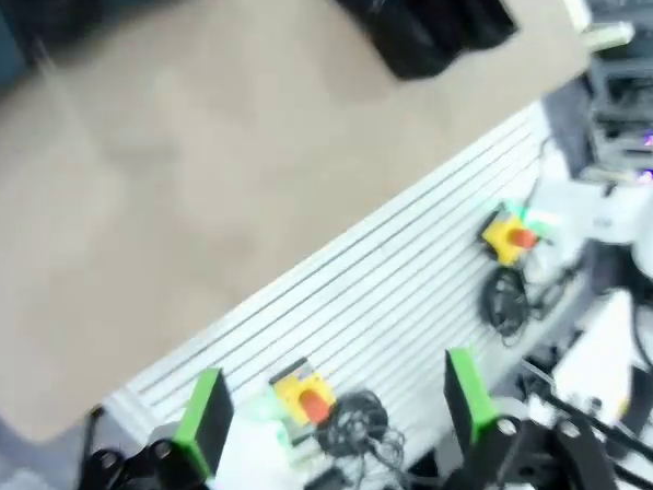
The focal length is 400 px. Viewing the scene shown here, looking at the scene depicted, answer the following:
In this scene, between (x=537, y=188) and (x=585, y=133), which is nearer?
(x=537, y=188)

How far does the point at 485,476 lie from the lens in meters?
0.076

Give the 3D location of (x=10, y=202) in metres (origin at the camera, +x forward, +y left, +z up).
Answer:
(0.323, 0.333, 0.047)

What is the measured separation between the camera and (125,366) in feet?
1.319

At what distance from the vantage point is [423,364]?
770mm

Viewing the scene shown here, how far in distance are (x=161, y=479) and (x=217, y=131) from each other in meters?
0.377

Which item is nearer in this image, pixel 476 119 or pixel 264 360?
pixel 476 119

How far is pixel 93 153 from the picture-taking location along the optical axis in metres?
0.356

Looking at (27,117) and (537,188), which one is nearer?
(27,117)

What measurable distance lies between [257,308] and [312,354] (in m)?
0.132

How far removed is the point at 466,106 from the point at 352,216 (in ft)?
0.810

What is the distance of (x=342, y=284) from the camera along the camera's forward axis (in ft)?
2.170

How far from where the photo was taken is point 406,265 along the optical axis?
2.326 feet

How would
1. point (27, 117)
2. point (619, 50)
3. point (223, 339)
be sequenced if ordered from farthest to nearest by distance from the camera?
point (619, 50) > point (223, 339) > point (27, 117)

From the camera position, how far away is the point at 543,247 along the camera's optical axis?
80.4 cm

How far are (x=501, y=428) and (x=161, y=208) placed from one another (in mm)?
387

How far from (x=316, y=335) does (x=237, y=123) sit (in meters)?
0.383

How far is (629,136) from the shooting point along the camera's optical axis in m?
2.003

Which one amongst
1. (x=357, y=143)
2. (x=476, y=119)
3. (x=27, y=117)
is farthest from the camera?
(x=476, y=119)

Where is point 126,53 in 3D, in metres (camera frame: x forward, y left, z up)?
(0.350, 0.212, 0.204)

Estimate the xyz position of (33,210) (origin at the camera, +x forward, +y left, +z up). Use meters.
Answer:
(0.337, 0.308, 0.039)

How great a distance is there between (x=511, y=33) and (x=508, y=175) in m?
0.393

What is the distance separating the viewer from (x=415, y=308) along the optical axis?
0.734m
